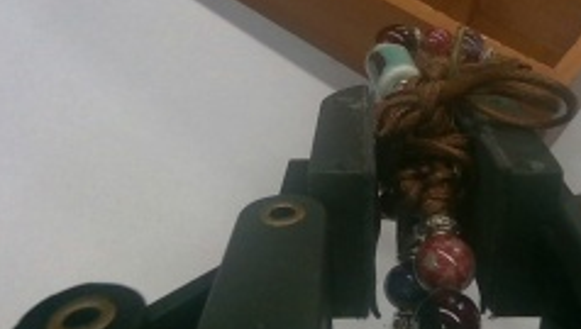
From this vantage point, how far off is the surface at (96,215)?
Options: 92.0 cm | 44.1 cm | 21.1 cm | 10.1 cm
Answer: 21.1 cm
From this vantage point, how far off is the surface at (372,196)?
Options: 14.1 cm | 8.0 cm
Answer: 8.0 cm
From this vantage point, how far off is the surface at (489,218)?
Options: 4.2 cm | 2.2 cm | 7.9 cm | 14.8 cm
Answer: 7.9 cm
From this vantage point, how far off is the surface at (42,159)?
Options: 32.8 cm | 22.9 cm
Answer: 22.9 cm
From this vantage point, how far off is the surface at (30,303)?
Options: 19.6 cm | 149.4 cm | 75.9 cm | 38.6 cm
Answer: 19.6 cm
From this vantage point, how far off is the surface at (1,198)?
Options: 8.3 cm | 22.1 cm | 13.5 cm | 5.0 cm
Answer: 22.1 cm
